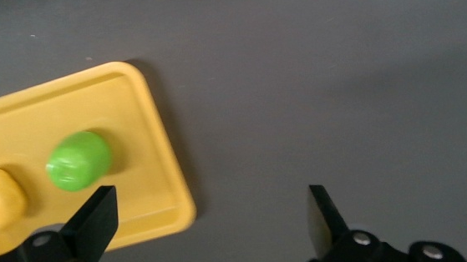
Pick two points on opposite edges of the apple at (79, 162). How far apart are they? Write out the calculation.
True size: about 6.8 cm
Edges: (63, 140), (94, 182)
Size in the image = sqrt((94 - 63)^2 + (182 - 140)^2) = 52 px
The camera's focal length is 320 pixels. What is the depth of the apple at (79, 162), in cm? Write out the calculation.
Depth = focal length * true size / size in the image = 320 * 6.8 / 52 = 41.8 cm
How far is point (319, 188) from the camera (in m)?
0.141
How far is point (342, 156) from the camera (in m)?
0.468
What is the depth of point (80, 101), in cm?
45.3
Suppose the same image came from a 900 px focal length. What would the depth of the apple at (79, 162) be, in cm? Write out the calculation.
Depth = focal length * true size / size in the image = 900 * 6.8 / 52 = 117.7 cm
